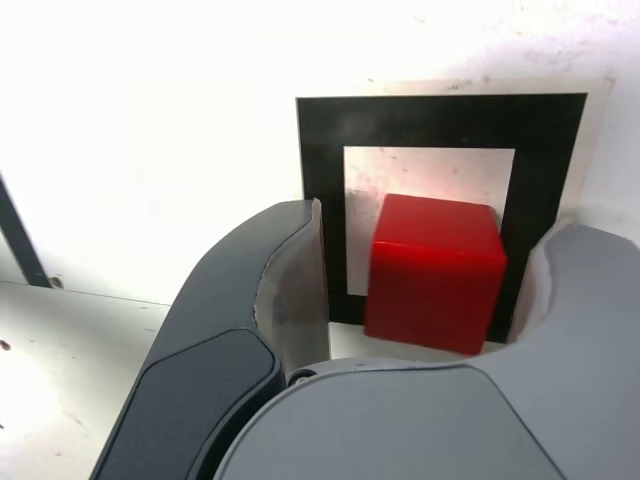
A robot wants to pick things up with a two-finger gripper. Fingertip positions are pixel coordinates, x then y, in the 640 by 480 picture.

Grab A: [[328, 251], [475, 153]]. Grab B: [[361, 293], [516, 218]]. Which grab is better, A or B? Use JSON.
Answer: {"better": "B", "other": "slips"}

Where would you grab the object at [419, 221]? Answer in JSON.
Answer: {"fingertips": [[350, 246], [513, 267]]}

